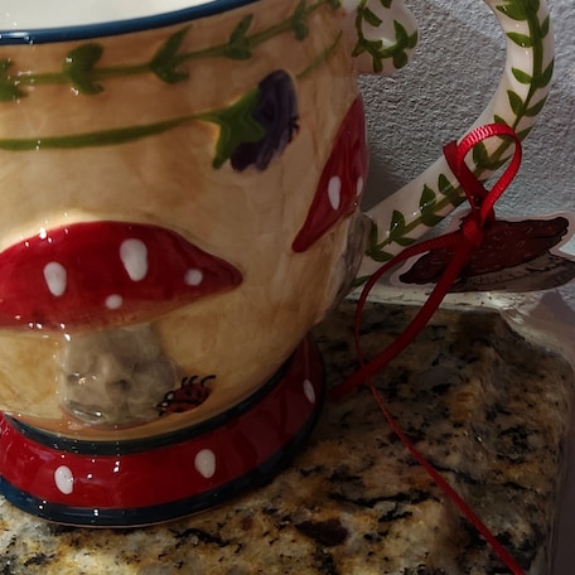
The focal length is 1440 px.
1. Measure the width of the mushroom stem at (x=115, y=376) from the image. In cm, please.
2.2 centimetres
